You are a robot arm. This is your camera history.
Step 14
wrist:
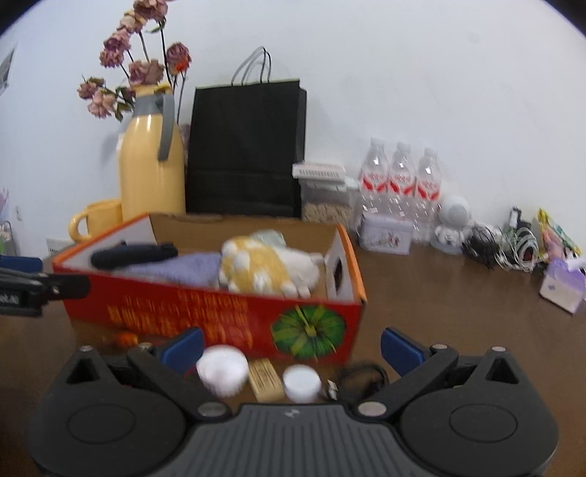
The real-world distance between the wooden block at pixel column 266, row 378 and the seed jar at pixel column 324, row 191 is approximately 15.6 inches.
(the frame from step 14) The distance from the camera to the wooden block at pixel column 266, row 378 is 7.8 inches.
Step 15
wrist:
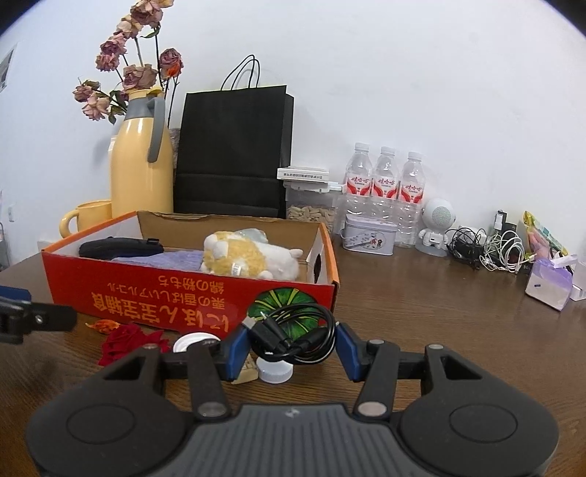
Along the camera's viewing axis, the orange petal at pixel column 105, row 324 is 8.4 inches out.
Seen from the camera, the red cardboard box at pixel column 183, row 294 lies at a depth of 8.4 inches.
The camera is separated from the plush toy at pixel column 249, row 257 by 9.8 inches.
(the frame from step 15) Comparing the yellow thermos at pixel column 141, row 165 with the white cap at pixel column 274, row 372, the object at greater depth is the yellow thermos.
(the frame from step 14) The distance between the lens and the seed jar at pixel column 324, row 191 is 20.1 inches.
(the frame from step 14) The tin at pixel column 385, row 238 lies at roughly 20.3 inches from the camera.
